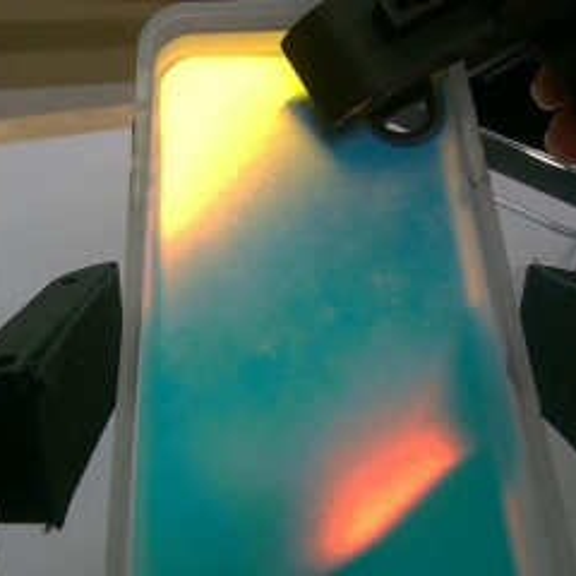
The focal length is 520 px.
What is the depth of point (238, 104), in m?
0.10
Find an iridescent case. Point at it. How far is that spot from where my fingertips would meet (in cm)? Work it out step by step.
Where the fingertips would meet: at (313, 297), depth ≈ 11.2 cm
Iridescent case: at (332, 445), depth ≈ 8.1 cm
Ahead = object depth - fingertip depth = 8.1 - 11.2 = -3.1 cm
Right of the fingertips ≈ 0.0 cm
Down from the fingertips ≈ 2.2 cm
Total distance = √(ahead² + right² + down²) = √((-3.1)² + 0.0² + 2.2²) = 3.8 cm
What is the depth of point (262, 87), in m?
0.11
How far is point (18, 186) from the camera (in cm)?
33.6
